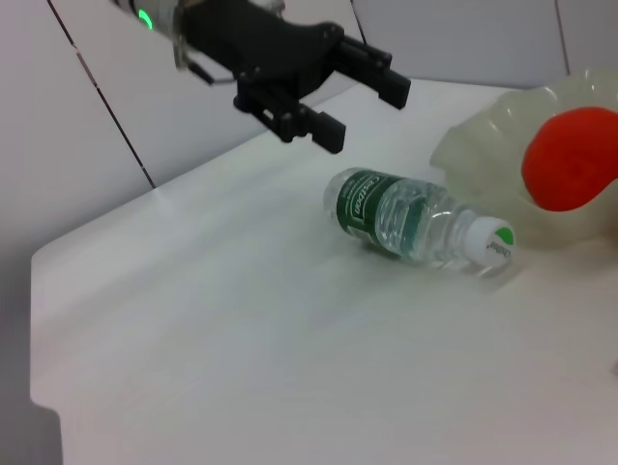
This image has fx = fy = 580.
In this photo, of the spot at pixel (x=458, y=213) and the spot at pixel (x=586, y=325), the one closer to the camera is the spot at pixel (x=586, y=325).
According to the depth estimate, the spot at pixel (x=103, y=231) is 81.6 cm from the camera.
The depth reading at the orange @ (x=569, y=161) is 40.6 cm.
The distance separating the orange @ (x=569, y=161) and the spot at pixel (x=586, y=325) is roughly 12.3 cm.
